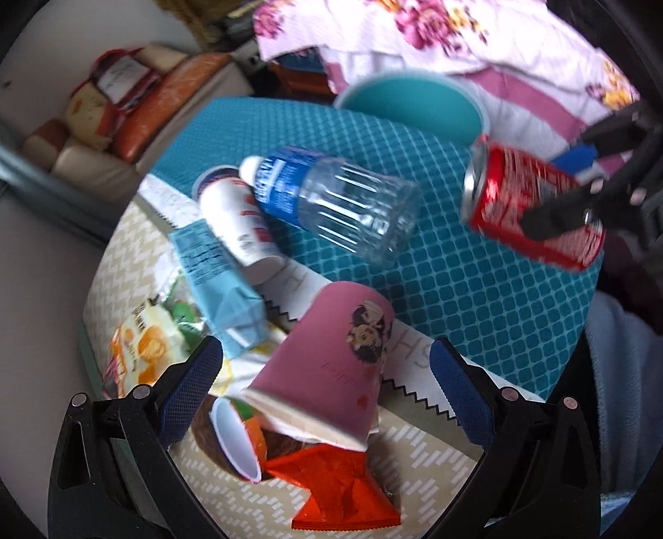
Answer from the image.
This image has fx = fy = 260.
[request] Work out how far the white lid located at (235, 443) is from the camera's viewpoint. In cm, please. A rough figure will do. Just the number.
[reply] 15
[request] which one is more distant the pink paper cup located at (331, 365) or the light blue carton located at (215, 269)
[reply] light blue carton
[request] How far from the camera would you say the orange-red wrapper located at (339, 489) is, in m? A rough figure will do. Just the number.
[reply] 0.12
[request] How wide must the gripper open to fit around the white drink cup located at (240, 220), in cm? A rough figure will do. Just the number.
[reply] 4
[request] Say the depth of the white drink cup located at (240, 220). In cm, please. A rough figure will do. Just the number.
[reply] 20
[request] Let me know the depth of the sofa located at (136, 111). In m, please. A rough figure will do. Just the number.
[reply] 0.79
